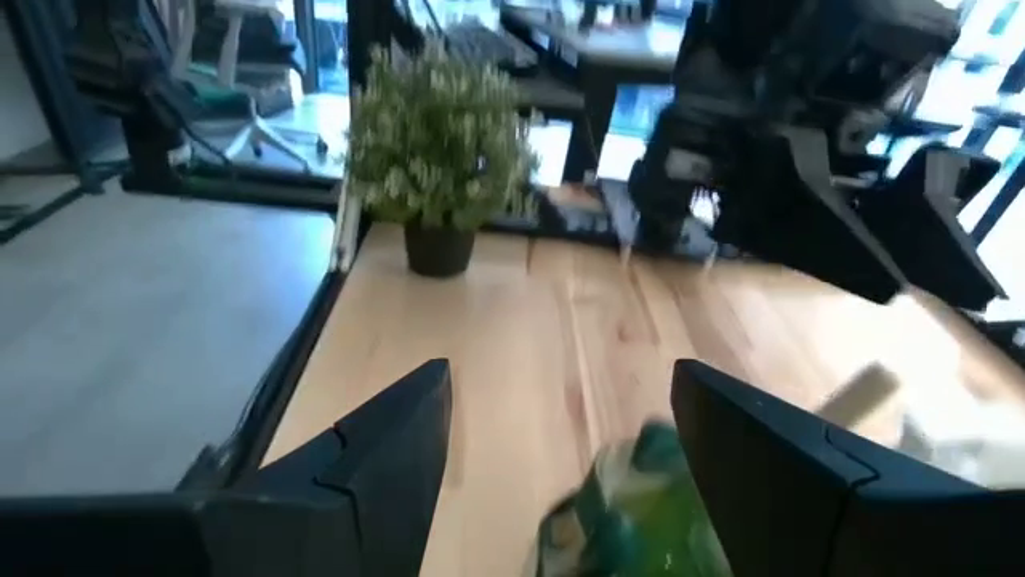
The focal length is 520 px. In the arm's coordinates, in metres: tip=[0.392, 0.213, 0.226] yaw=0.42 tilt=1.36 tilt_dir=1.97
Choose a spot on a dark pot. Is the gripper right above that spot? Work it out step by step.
Dark pot: at (439, 247)
Where the gripper would land: below the picture
Error right in the picture ≈ -0.080 m
Error up in the picture ≈ 0.373 m
Picture right, in the arm's axes = (cos(yaw), sin(yaw)) = (cos(0.42), sin(0.42)) = (0.913, 0.408)
Picture up, in the arm's axes = (-sin(yaw), cos(yaw)) = (-0.408, 0.913)
Move = error right × picture right + error up × picture up = -0.080 × (0.913, 0.408) + 0.373 × (-0.408, 0.913) = (-0.225, 0.308) m
New position = tip + move = (0.392, 0.213) + (-0.225, 0.308) = (0.167, 0.521) m
Length of the move = √((-0.225)² + 0.308²) = 0.381 m
Lined up (within 0.02 m)? 0.381 ≥ 0.02, so no
